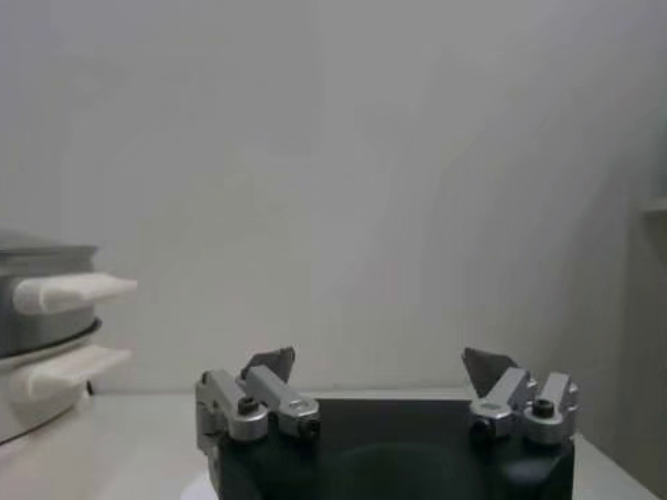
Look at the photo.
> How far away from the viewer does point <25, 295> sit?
Around 30.6 cm.
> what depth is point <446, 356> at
Around 66.8 cm.
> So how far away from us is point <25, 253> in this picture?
Around 31.3 cm.
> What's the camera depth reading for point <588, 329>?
Around 66.8 cm.
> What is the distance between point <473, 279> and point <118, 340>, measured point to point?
Around 53.5 cm.
